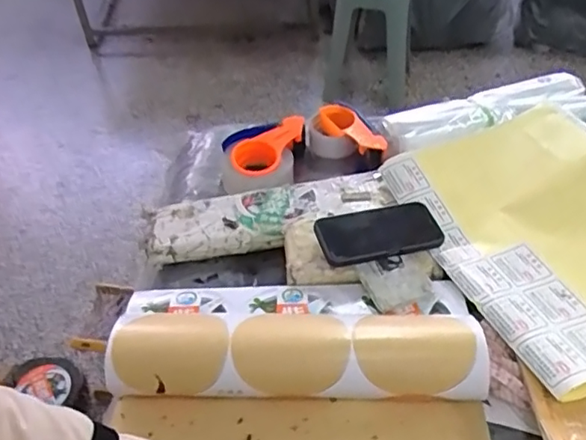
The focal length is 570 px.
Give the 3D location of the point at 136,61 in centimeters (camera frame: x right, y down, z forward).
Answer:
(-73.0, -73.6, 264.9)

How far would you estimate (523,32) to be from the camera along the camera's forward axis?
2.532 m

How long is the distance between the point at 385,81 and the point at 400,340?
1856 millimetres

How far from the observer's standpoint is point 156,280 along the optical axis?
85.0cm

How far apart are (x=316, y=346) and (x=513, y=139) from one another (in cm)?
44.5

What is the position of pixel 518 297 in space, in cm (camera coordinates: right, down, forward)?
(27.1, 9.3, 68.9)

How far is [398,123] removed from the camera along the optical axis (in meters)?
0.958

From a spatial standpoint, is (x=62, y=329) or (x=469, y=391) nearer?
(x=469, y=391)

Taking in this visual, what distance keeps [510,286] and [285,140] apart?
0.435 m

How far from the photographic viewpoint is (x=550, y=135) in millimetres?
833

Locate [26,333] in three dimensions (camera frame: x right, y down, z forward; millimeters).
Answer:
(-795, 338, 1694)

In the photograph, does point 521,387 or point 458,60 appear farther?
point 458,60

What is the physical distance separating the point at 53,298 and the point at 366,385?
1376 millimetres

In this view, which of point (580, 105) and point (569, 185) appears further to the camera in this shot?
point (580, 105)

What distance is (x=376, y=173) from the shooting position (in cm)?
87.0

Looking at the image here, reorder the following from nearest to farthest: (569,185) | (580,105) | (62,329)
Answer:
(569,185)
(580,105)
(62,329)

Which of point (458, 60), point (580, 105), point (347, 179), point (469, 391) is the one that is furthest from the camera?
point (458, 60)

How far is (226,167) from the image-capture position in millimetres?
935

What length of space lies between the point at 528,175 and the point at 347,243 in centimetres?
28.5

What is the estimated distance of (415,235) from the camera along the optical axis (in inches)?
28.72

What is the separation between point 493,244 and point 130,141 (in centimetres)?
175.8

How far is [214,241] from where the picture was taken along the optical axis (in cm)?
82.1

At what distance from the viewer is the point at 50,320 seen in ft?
5.538
